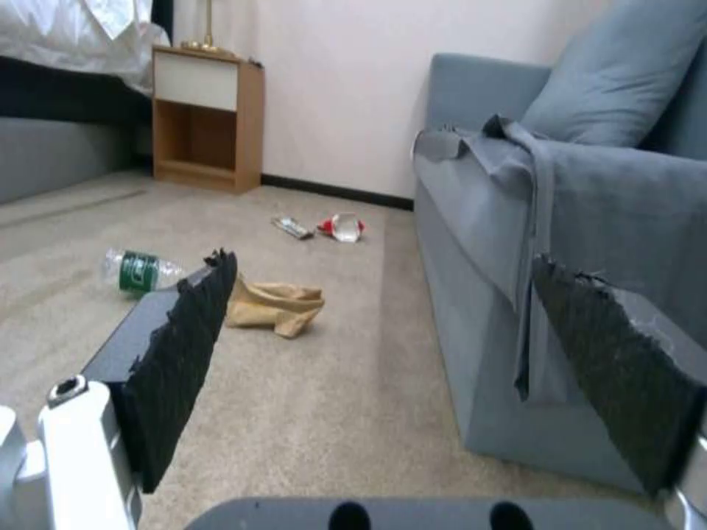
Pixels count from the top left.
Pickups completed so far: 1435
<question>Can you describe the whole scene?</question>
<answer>A gripper with dark, ragged pads is held low over a beige carpet in what looks like a bedroom. Several bits of litter lie on the floor between a bed with a nightstand and a grey-blue sofa. The wall behind is pale with a dark baseboard.</answer>
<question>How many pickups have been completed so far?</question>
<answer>So far, 1435 pickups have been completed.</answer>
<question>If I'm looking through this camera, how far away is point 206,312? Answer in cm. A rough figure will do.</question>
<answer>About 10cm.</answer>
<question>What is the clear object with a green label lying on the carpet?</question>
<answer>A plastic bottle.</answer>
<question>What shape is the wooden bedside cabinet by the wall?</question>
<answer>The wooden cabinet is box-shaped, with straight sides and a flat top.</answer>
